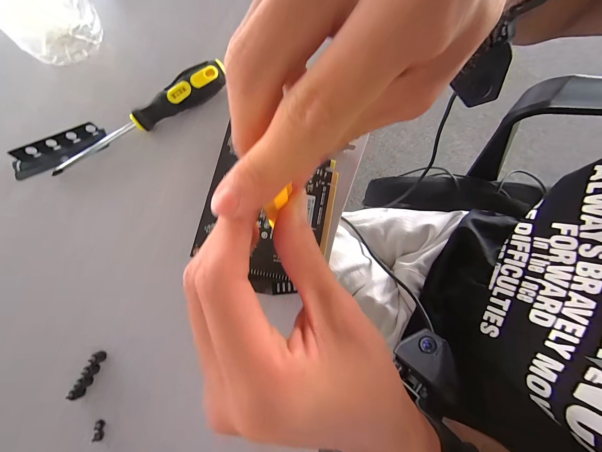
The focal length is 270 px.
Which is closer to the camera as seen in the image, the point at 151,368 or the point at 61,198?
the point at 151,368

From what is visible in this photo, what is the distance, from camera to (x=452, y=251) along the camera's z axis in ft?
1.253

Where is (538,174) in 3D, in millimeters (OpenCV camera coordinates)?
(977, -214, 1105)

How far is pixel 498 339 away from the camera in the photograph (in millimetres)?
266

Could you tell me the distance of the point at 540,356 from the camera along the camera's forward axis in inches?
9.04

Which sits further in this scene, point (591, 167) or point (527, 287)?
point (527, 287)

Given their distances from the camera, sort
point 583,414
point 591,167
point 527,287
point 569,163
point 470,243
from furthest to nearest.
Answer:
point 569,163, point 470,243, point 527,287, point 591,167, point 583,414

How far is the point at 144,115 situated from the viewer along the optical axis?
0.272m

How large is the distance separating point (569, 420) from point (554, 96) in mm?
386

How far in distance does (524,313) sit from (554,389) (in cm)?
6.6

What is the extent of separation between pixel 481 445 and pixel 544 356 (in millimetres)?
93

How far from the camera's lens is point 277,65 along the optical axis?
0.079m

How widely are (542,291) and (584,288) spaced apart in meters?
0.029

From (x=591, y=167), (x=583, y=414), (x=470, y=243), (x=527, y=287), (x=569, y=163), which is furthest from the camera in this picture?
(x=569, y=163)

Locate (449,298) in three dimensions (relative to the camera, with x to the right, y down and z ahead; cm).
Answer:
(19.2, 9.3, 34.7)

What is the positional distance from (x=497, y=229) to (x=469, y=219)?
0.037 m

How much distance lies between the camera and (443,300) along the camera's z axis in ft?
1.147

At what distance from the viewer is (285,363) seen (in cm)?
8.6

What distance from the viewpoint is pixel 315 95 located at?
74 mm

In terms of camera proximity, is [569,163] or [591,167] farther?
[569,163]

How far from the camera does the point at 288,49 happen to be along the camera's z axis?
0.078 metres

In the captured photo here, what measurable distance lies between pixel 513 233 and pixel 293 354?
303 millimetres

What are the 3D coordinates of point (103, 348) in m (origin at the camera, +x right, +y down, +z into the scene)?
(-0.172, 0.107, 0.234)
